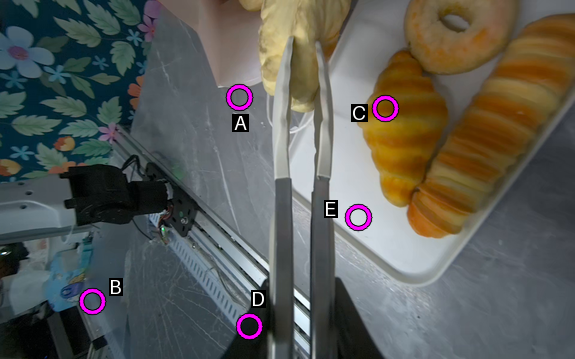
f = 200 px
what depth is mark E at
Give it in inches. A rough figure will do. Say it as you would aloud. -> Ten inches.
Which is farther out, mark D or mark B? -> Mark B.
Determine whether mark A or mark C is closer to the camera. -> Mark C.
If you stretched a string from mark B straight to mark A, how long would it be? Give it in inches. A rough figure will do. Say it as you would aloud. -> Thirty inches.
